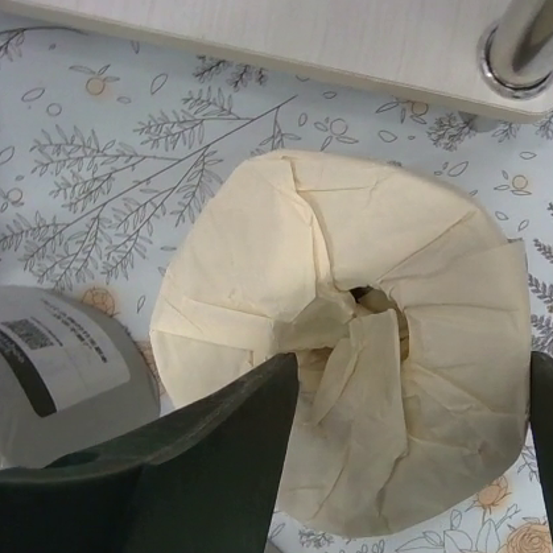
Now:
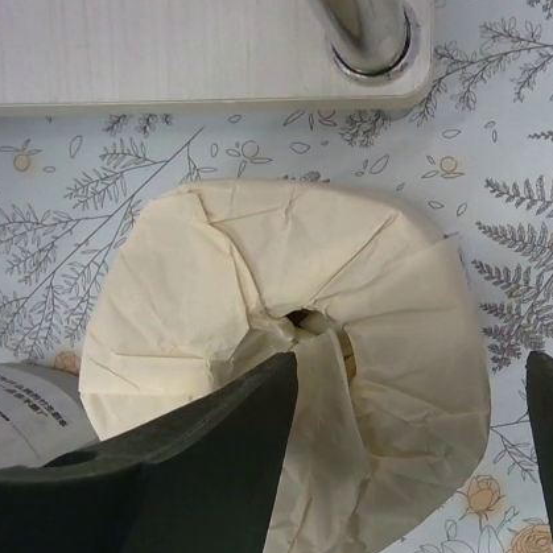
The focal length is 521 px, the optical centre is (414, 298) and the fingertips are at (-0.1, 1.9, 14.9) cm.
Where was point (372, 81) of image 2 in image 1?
[513, 94]
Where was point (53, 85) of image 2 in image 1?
[204, 21]
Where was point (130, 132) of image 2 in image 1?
[219, 83]
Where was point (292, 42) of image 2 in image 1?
[446, 41]
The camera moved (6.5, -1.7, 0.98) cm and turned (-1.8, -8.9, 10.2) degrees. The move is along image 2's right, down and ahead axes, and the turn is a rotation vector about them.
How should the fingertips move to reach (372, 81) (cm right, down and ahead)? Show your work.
Same point in image 1: (513, 94)
Lens distortion: small
With the camera's turn undone = (513, 94) rotated by (1.8, 8.9, -10.2) degrees = (560, 44)
Parallax in x = 560 − 372 = 188 px
Pixels from centre = 560 − 414 = 146 px
Depth = (focal length × move right − pixels from centre × move ahead) ÷ parallax = (521 × 6.5 − 146 × 0.98) ÷ 188 = (3386.5 − 143.08) ÷ 188 = 3243.42 ÷ 188 = 17.3 cm
Right of the camera = (x − centre x) × depth ÷ focal length = (372 − 414) × 17.3 ÷ 521 = -1.4 cm
Down from the camera = (y − centre y) × depth ÷ focal length = (81 − 298) × 17.3 ÷ 521 = -7.2 cm
Offset = (right, down, depth) − fingertips = (-1.4, -7.2, 17.3) − (-0.1, 1.9, 14.9) = (-1.3, -9.1, 2.4) cm
Between the fingers? no
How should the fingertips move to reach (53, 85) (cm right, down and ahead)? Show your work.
Same point in image 1: (204, 21)
Lens distortion: small
With the camera's turn undone = (204, 21) rotated by (1.8, 8.9, -10.2) degrees = (246, 49)
Parallax in x = 246 − 53 = 193 px
Pixels from centre = 246 − 414 = -168 px
Depth = (focal length × move right − pixels from centre × move ahead) ÷ parallax = (521 × 6.5 − (-168) × 0.98) ÷ 193 = (3386.5 − (-164.64)) ÷ 193 = 3551.14 ÷ 193 = 18.4 cm
Right of the camera ≈ -13.0 cm
Down from the camera ≈ -7.7 cm
Offset = (right, down, depth) − fingertips = (-13.0, -7.7, 18.4) − (-0.1, 1.9, 14.9) = (-12.9, -9.6, 3.5) cm
Between the fingers? no
